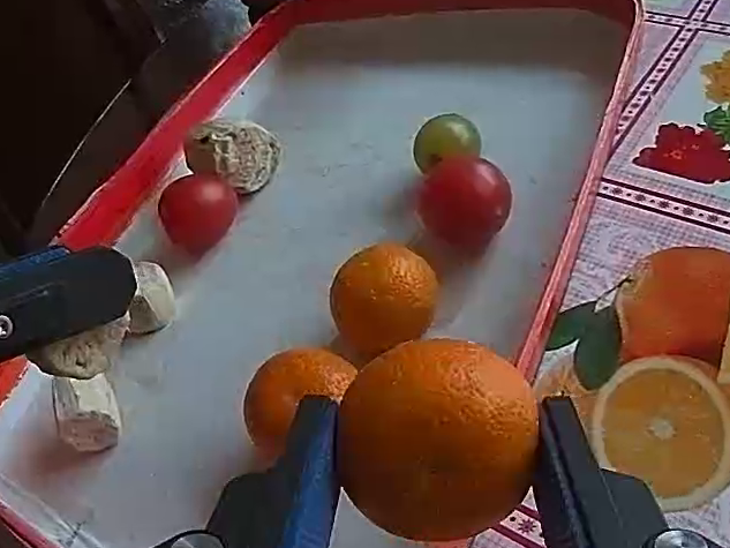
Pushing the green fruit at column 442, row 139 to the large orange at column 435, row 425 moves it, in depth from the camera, closer
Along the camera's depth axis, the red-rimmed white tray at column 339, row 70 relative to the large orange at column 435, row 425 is farther.
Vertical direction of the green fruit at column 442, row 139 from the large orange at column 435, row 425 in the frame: up
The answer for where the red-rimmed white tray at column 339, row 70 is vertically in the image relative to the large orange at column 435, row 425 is up.
